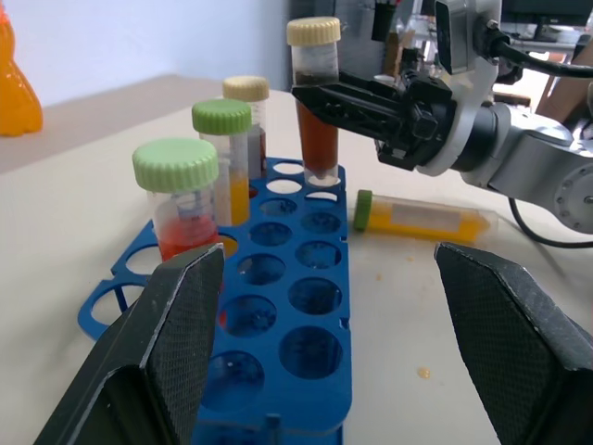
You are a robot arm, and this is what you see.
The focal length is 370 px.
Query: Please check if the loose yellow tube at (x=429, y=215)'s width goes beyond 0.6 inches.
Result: yes
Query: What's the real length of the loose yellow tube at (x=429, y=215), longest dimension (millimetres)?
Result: 109 millimetres
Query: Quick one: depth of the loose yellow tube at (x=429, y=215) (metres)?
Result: 0.304 metres
